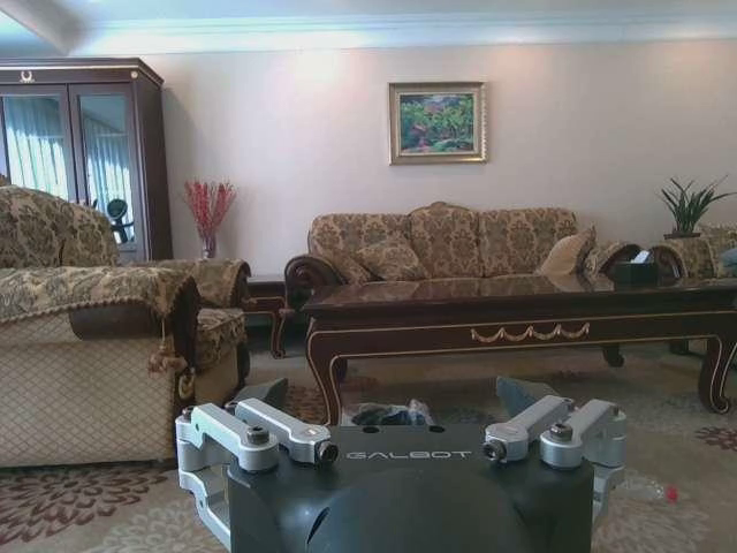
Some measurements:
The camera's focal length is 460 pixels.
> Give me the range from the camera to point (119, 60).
~121.6 inches.
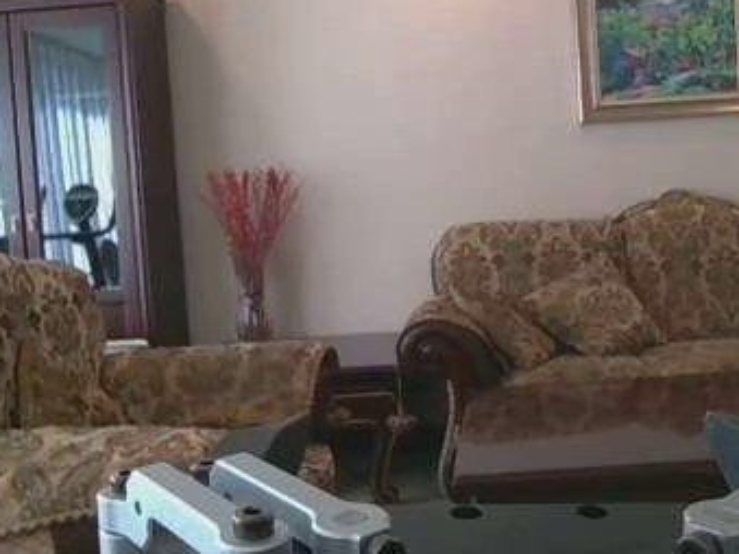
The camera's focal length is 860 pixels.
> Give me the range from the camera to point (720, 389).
~85.5 inches.
